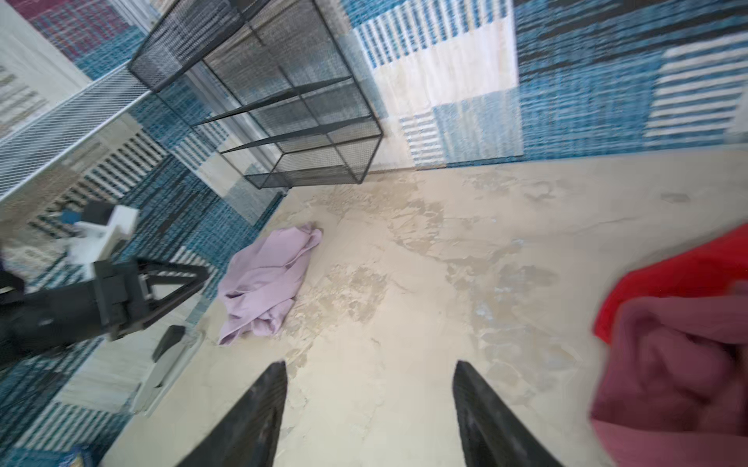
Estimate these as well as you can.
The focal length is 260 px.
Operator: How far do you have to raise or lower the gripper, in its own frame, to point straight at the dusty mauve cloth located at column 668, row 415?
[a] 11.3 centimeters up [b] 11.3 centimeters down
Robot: [b]
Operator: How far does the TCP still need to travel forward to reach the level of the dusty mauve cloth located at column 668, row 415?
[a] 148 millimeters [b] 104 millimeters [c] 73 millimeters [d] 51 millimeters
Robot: [d]
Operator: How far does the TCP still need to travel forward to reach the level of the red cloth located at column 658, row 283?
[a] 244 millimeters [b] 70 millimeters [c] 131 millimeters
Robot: [c]
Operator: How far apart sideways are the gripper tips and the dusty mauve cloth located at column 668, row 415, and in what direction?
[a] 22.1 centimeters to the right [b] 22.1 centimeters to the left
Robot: [a]
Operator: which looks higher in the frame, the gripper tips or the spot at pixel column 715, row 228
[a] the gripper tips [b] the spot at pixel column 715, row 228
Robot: [b]
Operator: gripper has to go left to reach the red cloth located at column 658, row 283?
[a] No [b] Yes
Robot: [a]
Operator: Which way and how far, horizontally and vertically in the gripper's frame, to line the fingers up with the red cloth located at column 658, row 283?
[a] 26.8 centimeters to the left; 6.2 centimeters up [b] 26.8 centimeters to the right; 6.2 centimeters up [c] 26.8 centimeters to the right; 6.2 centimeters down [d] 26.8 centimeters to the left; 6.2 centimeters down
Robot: [c]
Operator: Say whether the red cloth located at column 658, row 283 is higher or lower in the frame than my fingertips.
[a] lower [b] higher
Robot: [b]
